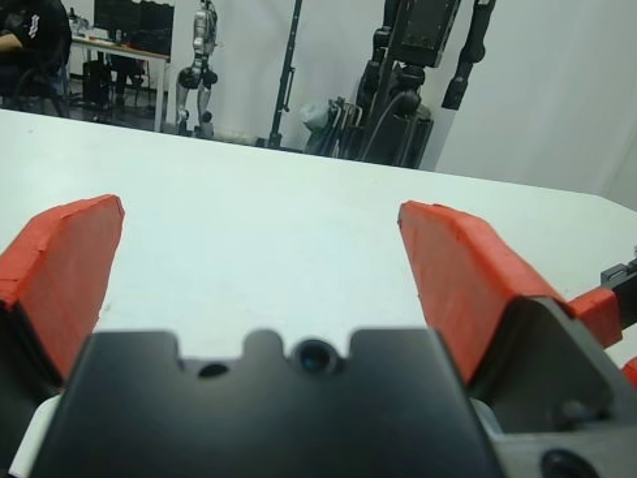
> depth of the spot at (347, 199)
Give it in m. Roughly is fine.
I'd estimate 0.55 m.
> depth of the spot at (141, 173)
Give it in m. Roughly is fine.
I'd estimate 0.48 m.
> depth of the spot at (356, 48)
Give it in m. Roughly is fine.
I'd estimate 2.91 m.
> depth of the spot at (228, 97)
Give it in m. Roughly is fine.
I'd estimate 2.88 m.
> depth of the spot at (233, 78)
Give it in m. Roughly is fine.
I'd estimate 2.84 m.
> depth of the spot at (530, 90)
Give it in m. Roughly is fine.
I'd estimate 2.76 m.
